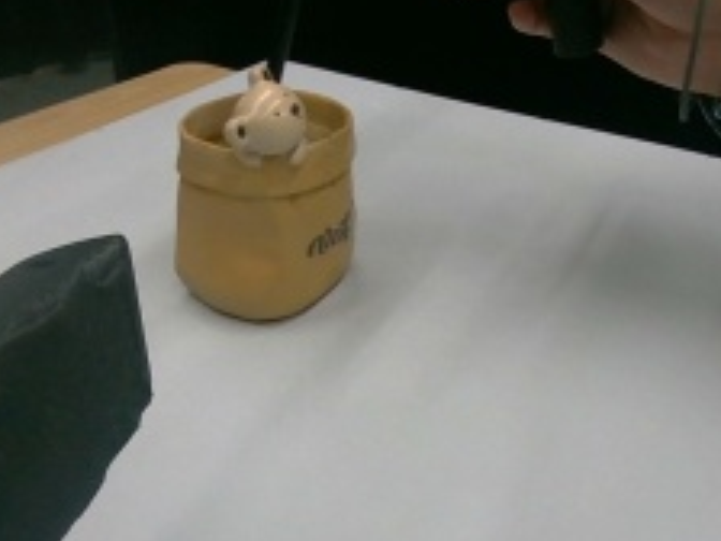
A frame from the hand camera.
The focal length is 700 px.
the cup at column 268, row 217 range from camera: 29.0 centimeters
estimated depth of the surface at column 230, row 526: 22.7 centimeters
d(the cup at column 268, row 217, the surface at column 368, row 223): 11.5 centimeters
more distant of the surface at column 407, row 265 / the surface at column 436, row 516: the surface at column 407, row 265
